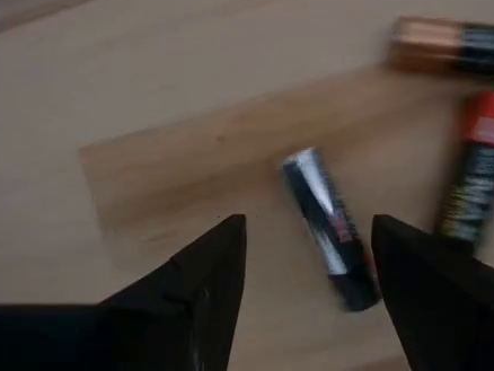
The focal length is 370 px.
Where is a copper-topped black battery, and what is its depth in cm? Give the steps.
Position in the image: (483, 49)
Opposite edges: (483, 78), (489, 23)
Span in the image = √((489 - 483)² + (78 - 23)²) = 55 px
True span ≈ 1.5 cm
Distance = focal length × true span / span in the image = 370 × 1.5 / 55 = 10.1 cm
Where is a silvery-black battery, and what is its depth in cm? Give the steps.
Position in the image: (329, 227)
Opposite edges: (296, 152), (367, 308)
Span in the image = √((367 - 296)² + (308 - 152)²) = 171 px
True span ≈ 5.5 cm
Distance = focal length × true span / span in the image = 370 × 5.5 / 171 = 11.9 cm
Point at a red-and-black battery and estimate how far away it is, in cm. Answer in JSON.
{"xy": [483, 166], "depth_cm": 10.4}
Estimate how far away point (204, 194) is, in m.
0.117
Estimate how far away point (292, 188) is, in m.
0.114
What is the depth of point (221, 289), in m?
0.081
